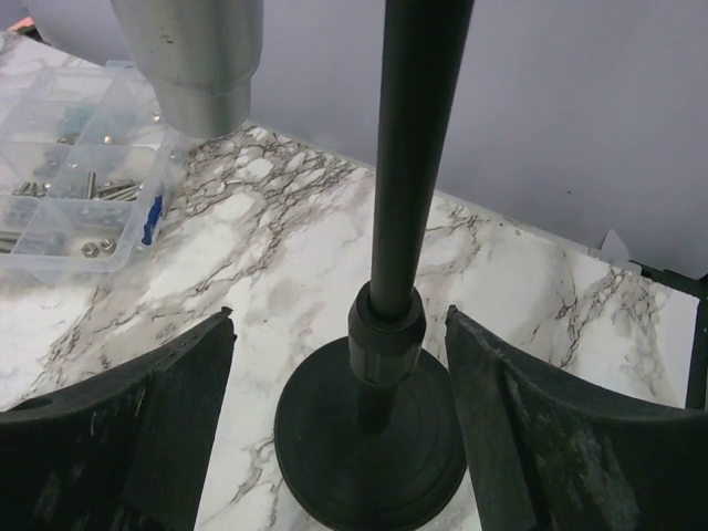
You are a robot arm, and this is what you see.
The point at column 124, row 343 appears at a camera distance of 27.7 cm.
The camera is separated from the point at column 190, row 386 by 11.1 cm.
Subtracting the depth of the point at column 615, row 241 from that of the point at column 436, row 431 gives -10.9 cm.
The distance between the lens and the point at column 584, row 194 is 33.2 cm.
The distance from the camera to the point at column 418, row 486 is 22.5 cm.
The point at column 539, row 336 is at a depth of 28.2 cm.
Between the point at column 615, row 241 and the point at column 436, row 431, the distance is 22.7 cm.
